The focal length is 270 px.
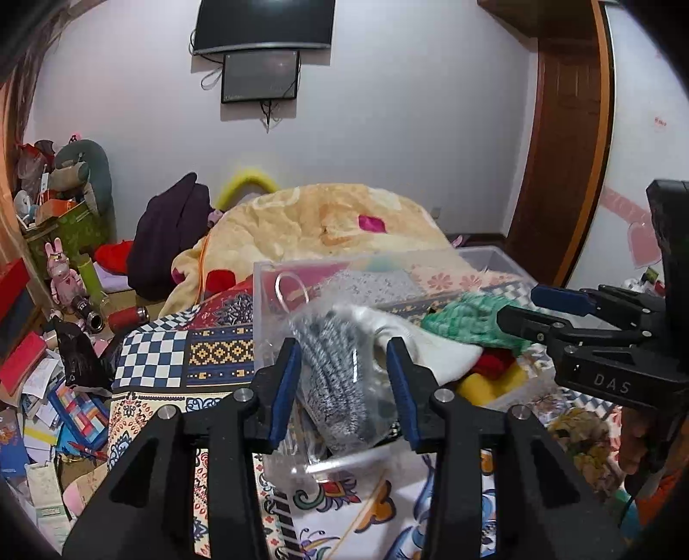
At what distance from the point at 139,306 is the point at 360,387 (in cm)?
74.5

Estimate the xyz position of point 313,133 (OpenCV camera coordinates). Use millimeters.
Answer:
(-173, -805, 1312)

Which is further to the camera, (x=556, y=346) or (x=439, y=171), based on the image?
(x=439, y=171)

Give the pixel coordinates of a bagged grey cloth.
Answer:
[336,379]

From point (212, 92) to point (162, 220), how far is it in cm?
90.0

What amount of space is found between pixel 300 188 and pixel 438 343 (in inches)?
28.43

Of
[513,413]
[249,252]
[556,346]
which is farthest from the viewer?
[249,252]

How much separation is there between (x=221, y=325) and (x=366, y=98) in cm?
147.4

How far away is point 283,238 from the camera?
2.230ft

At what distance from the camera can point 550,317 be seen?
0.12 meters

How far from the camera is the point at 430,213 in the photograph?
72.25 inches

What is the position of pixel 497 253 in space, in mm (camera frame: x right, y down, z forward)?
(168, -26, 256)

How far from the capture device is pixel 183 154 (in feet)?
3.73

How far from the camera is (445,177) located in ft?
5.58

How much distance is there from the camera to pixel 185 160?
1.16m

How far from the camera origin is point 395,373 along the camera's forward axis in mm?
96

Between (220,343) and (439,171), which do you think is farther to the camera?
(439,171)

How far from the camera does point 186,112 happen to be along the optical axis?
1014mm
